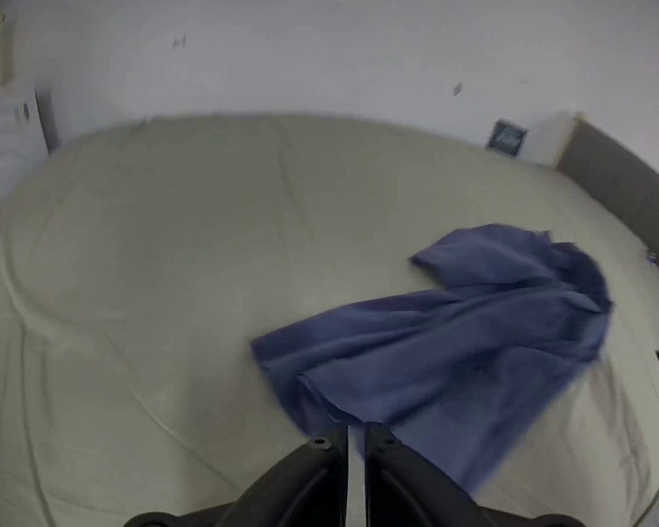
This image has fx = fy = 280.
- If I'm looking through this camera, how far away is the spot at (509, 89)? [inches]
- 30.5 inches, roughly.
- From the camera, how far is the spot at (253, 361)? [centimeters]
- Somewhere near 18.0 centimeters.
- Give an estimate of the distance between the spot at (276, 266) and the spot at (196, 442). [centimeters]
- Looks like 15.2 centimeters.
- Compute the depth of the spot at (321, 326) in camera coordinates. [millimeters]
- Approximately 199 millimeters.
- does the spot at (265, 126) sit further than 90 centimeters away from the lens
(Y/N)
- N
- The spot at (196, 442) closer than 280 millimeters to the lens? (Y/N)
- Y
